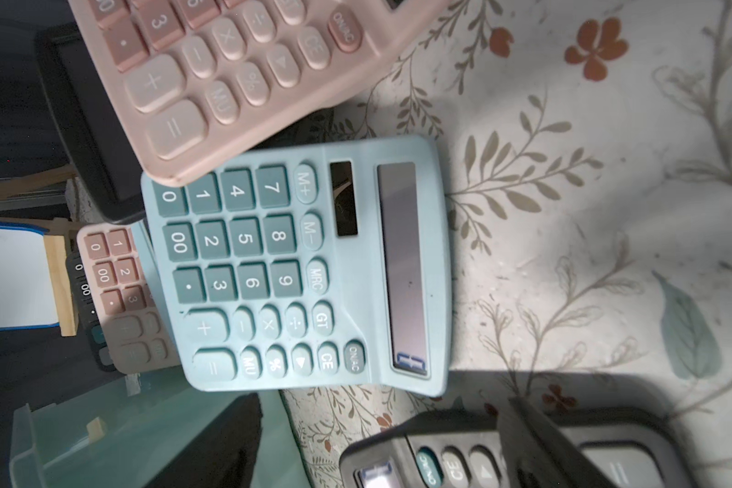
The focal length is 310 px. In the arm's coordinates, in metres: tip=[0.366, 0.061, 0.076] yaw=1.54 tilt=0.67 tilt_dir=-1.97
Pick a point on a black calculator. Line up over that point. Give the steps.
Black calculator: at (434, 468)
Where the gripper would land: (473, 316)
Error right in the image ≈ -0.003 m
Error up in the image ≈ -0.063 m
Image right, in the arm's axes = (cos(yaw), sin(yaw)) = (cos(1.54), sin(1.54)) = (0.031, 1.000)
Image up, in the arm's axes = (-sin(yaw), cos(yaw)) = (-1.000, 0.031)
Move = error right * image right + error up * image up = -0.003 * (0.031, 1.000) + (-0.063) * (-1.000, 0.031) = (0.063, -0.005) m
Target = tip + move = (0.366, 0.061) + (0.063, -0.005) = (0.429, 0.056) m
Distance to move = sqrt(0.063^2 + (-0.005)^2) = 0.063 m
Lined up before the move (within 0.02 m)? 0.063 >= 0.02, so no
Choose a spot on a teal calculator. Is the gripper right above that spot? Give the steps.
Teal calculator: at (303, 259)
Where the gripper would land: (473, 316)
Error right in the image ≈ -0.073 m
Error up in the image ≈ 0.024 m
Image right, in the arm's axes = (cos(yaw), sin(yaw)) = (cos(1.54), sin(1.54)) = (0.031, 1.000)
Image up, in the arm's axes = (-sin(yaw), cos(yaw)) = (-1.000, 0.031)
Move = error right * image right + error up * image up = -0.073 * (0.031, 1.000) + 0.024 * (-1.000, 0.031) = (-0.026, -0.072) m
Target = tip + move = (0.366, 0.061) + (-0.026, -0.072) = (0.340, -0.011) m
Distance to move = sqrt((-0.026)^2 + (-0.072)^2) = 0.077 m
Lined up (within 0.02 m)? 0.077 >= 0.02, so no
